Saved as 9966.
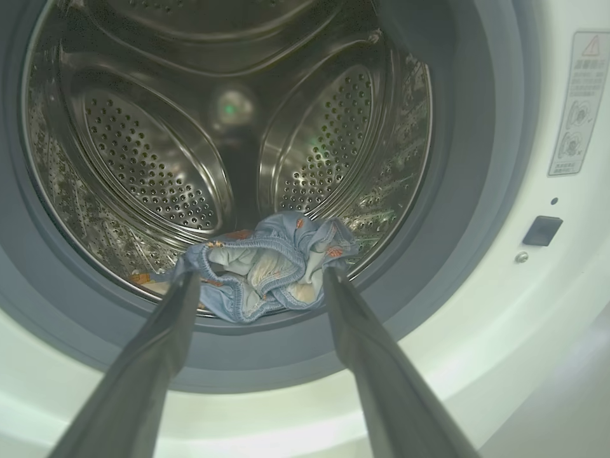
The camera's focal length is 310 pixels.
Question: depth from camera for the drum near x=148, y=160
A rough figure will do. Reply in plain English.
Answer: The drum near x=148, y=160 lies at roughly 483 mm from the camera.

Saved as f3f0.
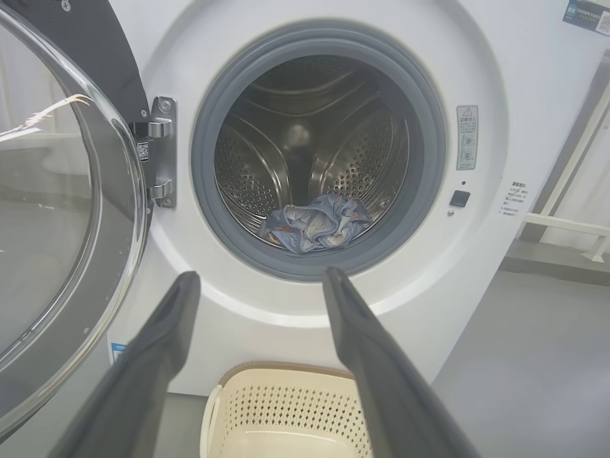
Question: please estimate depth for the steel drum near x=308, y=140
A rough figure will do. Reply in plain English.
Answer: The steel drum near x=308, y=140 lies at roughly 745 mm from the camera.

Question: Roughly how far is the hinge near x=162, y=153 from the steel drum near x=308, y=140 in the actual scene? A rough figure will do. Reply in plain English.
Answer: The steel drum near x=308, y=140 lies at a distance from the hinge near x=162, y=153 of about 429 mm.

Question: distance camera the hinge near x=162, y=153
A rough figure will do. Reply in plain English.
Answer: Along the camera's viewing axis, the hinge near x=162, y=153 is 376 mm out.

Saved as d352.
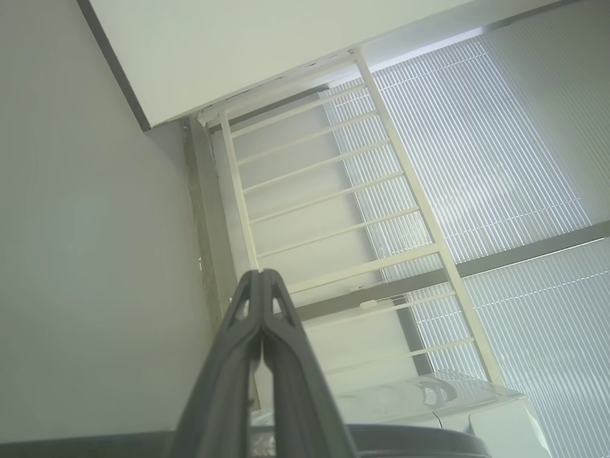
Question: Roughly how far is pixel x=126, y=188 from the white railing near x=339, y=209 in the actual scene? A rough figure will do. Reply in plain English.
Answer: The real-world distance between pixel x=126, y=188 and the white railing near x=339, y=209 is approximately 876 mm.

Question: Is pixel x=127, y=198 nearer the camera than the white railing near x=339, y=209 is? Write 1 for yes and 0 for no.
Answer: 1

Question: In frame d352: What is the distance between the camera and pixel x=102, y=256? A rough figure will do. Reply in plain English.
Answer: The camera's distance to pixel x=102, y=256 comes out to 811 mm.

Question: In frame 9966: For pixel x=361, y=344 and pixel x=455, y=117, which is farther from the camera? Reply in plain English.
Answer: Of pixel x=361, y=344 and pixel x=455, y=117, the one sitting further away is pixel x=455, y=117.

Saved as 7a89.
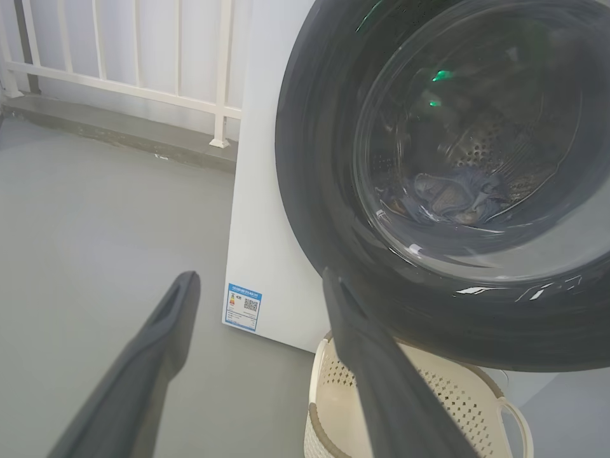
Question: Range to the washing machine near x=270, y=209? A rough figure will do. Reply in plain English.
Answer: The washing machine near x=270, y=209 lies at roughly 477 mm from the camera.

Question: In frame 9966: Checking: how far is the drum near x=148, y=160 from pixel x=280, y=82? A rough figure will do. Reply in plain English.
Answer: Between the drum near x=148, y=160 and pixel x=280, y=82, the distance is 242 mm.

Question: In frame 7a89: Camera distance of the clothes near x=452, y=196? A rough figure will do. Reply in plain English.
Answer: The scene depth at the clothes near x=452, y=196 is 536 mm.

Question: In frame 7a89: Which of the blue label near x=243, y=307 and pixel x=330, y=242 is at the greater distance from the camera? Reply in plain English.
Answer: Of the blue label near x=243, y=307 and pixel x=330, y=242, the one sitting further away is the blue label near x=243, y=307.

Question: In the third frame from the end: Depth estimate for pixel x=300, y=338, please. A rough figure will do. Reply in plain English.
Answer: Looking through the camera, pixel x=300, y=338 is about 507 mm away.

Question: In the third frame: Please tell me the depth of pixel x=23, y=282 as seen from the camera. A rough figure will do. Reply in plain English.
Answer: The camera's distance to pixel x=23, y=282 comes out to 564 mm.

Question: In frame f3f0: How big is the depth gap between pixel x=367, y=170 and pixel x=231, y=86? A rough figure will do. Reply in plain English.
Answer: The extra depth of pixel x=367, y=170 over pixel x=231, y=86 is 417 mm.

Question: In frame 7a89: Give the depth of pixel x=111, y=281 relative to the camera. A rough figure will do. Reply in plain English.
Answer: From where the picture was taken, pixel x=111, y=281 is about 672 mm away.

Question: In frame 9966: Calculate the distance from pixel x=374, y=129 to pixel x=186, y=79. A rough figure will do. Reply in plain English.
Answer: The distance of pixel x=374, y=129 from pixel x=186, y=79 is about 302 mm.

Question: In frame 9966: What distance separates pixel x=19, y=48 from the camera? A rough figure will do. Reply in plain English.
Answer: The z-distance from the camera to pixel x=19, y=48 is 147 mm.

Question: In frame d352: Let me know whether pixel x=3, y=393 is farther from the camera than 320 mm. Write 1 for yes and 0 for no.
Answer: 1

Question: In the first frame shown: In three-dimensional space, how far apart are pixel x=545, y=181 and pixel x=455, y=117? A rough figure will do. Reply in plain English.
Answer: Measured point to point, pixel x=545, y=181 and pixel x=455, y=117 are 71 mm apart.

